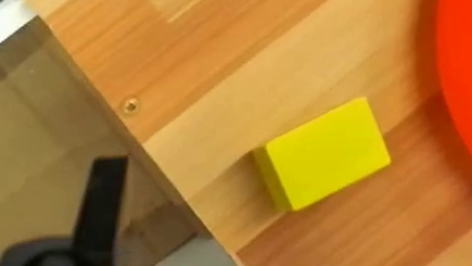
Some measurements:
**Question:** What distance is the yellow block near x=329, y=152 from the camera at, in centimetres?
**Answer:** Approximately 29.0 cm.

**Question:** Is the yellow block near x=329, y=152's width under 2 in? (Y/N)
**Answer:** Y.

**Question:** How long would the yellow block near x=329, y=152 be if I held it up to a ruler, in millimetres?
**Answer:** Approximately 46 mm.

